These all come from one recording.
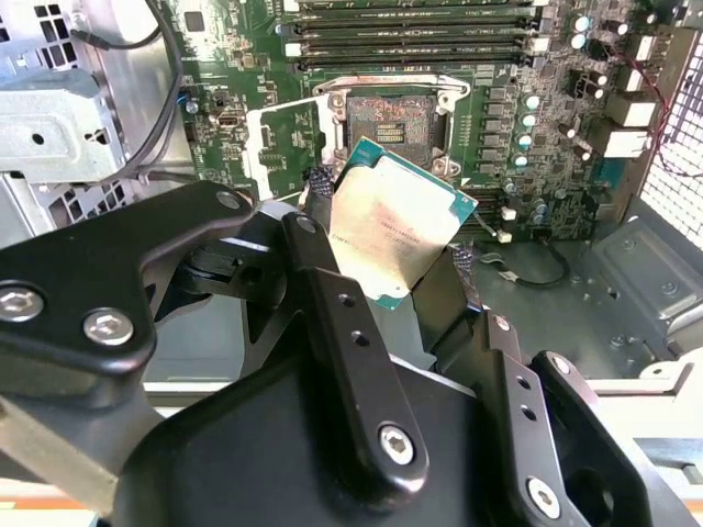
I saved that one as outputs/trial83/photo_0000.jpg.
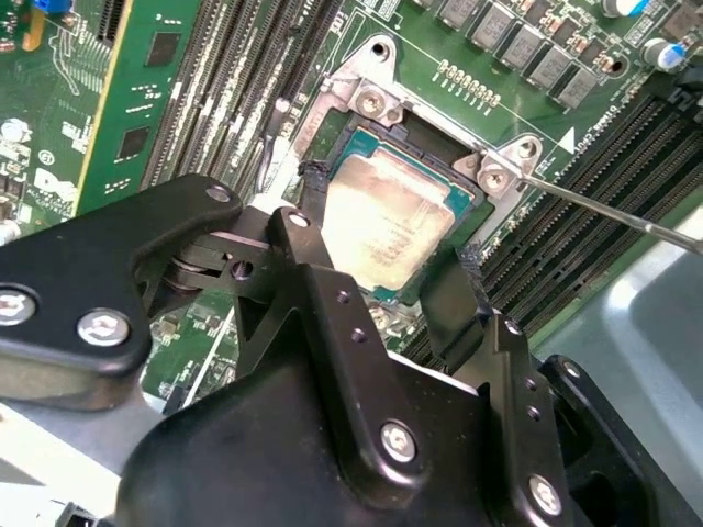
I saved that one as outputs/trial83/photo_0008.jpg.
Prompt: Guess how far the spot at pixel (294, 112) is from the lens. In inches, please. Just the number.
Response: 5.4

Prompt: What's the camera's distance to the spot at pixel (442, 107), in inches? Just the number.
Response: 5.3

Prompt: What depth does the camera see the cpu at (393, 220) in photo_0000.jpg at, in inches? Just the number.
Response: 5.6

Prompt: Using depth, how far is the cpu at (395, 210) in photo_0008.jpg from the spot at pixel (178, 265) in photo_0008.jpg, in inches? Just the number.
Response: 2.9

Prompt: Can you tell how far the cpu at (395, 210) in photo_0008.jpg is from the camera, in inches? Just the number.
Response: 5.7

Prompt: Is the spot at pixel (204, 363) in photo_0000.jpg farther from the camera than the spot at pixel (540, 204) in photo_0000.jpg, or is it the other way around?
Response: spot at pixel (540, 204) in photo_0000.jpg

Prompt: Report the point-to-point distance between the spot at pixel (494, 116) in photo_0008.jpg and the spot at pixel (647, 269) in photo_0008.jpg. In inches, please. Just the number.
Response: 3.3

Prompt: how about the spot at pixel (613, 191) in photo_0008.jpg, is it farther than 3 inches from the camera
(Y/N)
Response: Y

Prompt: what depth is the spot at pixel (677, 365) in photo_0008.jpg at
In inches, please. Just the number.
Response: 5.3

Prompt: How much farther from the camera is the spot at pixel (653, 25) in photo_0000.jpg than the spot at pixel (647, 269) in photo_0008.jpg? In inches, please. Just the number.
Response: 3.7

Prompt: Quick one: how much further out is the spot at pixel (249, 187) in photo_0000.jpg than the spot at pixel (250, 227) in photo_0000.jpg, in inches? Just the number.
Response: 8.6

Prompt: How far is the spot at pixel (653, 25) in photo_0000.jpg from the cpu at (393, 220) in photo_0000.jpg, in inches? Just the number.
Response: 9.1

